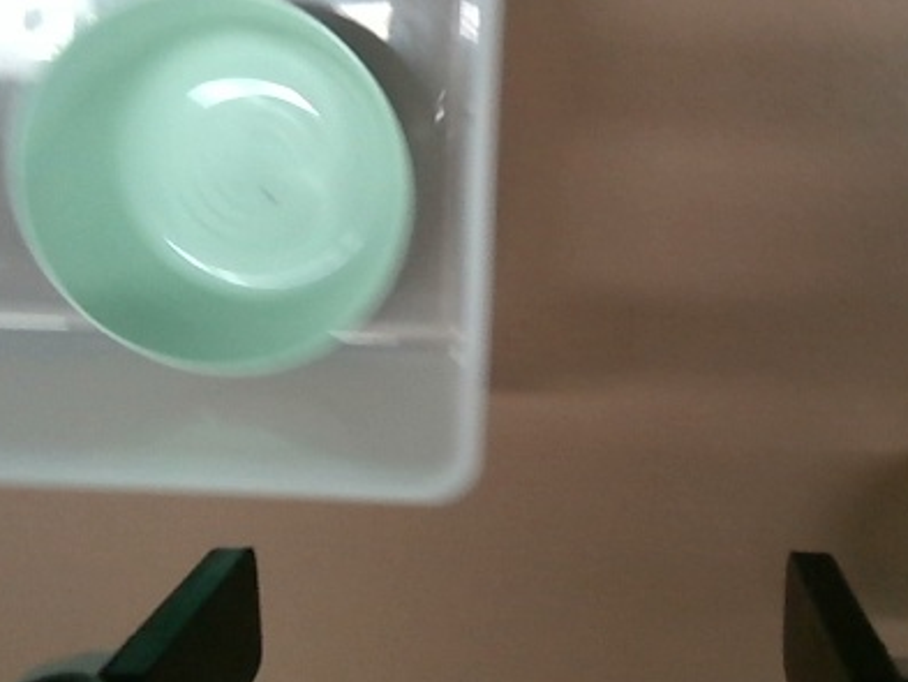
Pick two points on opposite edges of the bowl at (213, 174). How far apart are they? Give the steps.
Physical span ≈ 12.6 cm
Edges: (73, 40), (358, 324)
Apparent span = √((358 − 73)² + (324 − 40)²) = 402 px
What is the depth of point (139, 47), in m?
0.297
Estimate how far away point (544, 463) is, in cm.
34.6
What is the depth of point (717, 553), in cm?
35.9
